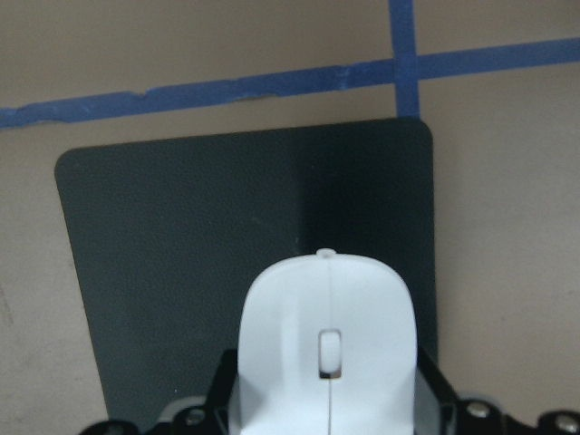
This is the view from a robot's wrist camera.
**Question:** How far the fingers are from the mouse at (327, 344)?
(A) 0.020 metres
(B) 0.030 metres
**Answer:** B

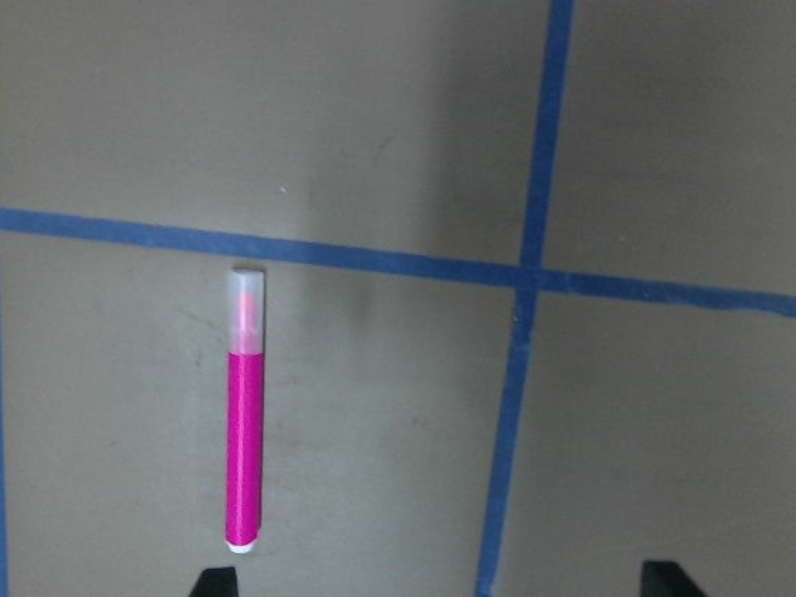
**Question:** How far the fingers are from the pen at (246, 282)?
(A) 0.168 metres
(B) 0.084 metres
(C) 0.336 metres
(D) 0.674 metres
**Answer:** A

